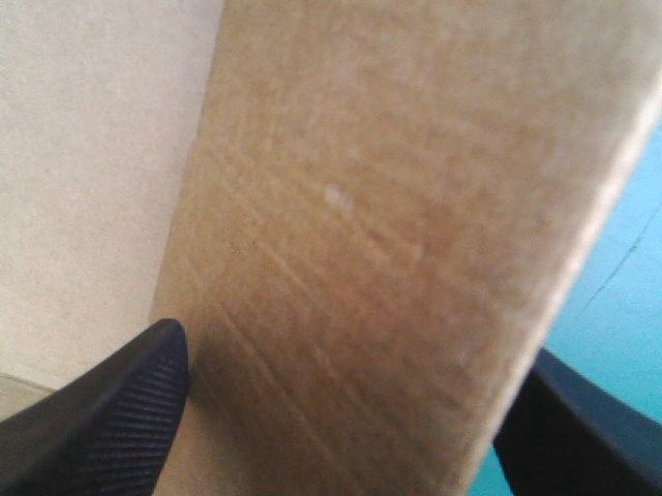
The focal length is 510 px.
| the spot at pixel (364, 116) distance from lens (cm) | 8.7 |
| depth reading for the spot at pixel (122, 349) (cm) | 10.1 |
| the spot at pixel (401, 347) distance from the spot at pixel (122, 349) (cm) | 5.8 |
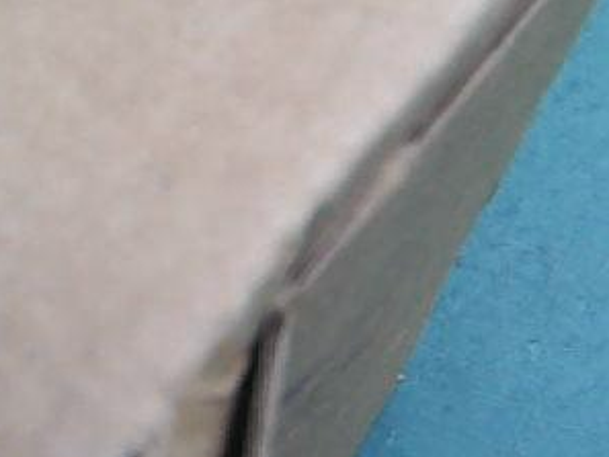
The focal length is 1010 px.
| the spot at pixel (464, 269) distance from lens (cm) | 27.4 |
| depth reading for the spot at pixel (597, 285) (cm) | 27.3 |
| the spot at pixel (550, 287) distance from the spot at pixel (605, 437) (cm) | 4.0 |
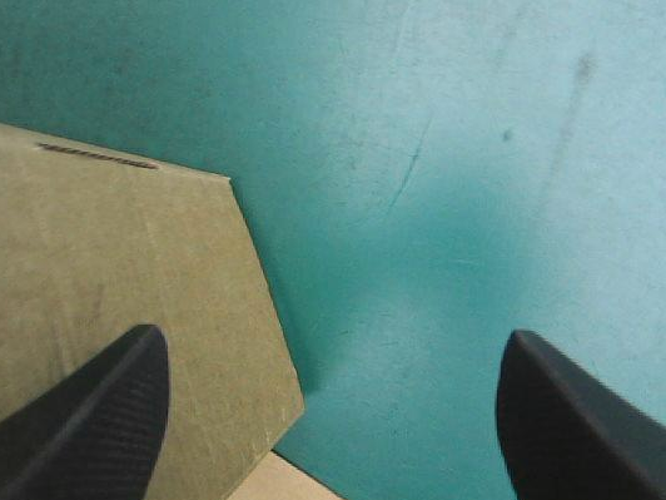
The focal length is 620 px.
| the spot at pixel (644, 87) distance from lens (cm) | 23.5 |
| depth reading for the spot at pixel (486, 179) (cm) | 25.1 |
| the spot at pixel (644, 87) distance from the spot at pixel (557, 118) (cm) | 3.2 |
